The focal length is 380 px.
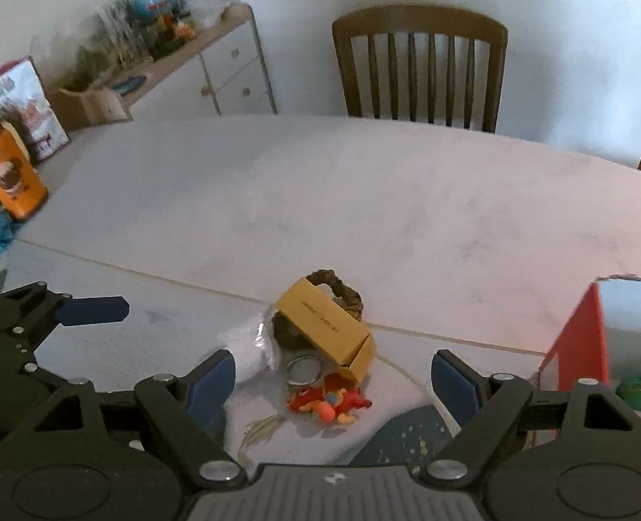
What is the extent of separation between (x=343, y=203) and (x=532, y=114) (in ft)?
2.969

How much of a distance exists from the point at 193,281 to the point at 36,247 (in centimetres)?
30.0

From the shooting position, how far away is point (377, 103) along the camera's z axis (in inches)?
39.46

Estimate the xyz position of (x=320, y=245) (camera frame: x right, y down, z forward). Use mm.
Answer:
(0, -14, 351)

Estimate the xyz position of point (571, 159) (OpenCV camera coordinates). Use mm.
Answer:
(290, -119, 375)

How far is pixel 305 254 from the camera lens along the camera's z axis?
0.348 metres

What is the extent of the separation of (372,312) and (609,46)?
3.380ft

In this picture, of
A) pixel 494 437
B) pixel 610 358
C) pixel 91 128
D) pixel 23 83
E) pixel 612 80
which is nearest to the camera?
pixel 494 437

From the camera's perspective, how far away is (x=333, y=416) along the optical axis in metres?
0.239

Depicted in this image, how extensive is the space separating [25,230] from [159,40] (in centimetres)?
64.2

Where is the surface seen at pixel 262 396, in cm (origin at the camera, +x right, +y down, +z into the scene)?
(-4.2, 9.7, 26.6)

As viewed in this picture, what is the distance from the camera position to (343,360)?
9.29 inches

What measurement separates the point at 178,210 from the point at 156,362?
19.1 cm

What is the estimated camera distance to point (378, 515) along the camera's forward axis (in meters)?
0.046

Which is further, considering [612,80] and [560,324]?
[612,80]

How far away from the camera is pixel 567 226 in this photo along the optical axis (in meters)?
0.316

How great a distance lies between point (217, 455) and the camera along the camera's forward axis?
0.060 meters

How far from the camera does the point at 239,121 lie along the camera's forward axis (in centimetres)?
53.1

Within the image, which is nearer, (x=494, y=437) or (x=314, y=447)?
(x=494, y=437)

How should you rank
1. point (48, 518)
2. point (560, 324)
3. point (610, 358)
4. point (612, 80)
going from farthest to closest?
point (612, 80)
point (560, 324)
point (610, 358)
point (48, 518)

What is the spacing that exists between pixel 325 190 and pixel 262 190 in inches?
2.76

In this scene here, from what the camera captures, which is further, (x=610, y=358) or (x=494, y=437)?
(x=610, y=358)

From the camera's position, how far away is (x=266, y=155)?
1.511 feet
